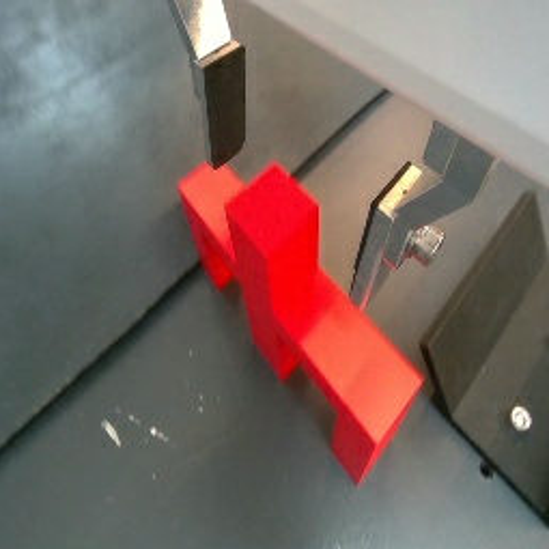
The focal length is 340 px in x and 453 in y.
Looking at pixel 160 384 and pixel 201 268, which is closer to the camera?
pixel 160 384

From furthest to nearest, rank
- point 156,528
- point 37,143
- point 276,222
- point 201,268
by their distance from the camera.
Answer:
1. point 201,268
2. point 37,143
3. point 156,528
4. point 276,222

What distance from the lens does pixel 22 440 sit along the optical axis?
0.21m

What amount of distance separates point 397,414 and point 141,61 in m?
0.23

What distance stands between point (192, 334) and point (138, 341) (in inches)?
1.55

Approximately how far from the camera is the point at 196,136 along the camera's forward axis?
9.96 inches

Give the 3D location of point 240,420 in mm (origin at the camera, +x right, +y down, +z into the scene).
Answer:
(-21, 68, 209)

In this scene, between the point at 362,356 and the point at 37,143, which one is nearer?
the point at 362,356

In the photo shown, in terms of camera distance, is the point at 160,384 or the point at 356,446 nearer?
the point at 356,446

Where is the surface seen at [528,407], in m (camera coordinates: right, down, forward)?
(0.144, 0.057, 0.192)

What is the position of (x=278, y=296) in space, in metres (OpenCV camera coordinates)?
(0.002, 0.008, 0.159)

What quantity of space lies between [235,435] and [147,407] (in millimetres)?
61

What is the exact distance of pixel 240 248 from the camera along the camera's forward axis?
0.524 ft

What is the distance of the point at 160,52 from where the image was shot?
241 mm

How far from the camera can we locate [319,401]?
21.0 centimetres

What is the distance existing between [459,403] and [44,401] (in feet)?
0.84

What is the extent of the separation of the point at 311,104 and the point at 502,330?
196 millimetres

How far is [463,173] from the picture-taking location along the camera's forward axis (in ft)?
0.29

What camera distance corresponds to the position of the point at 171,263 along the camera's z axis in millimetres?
246

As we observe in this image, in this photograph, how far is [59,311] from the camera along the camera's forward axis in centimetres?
21.6

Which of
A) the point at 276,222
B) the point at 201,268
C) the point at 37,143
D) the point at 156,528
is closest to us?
the point at 276,222

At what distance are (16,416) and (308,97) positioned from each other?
280 mm

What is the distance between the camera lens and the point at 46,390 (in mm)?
213
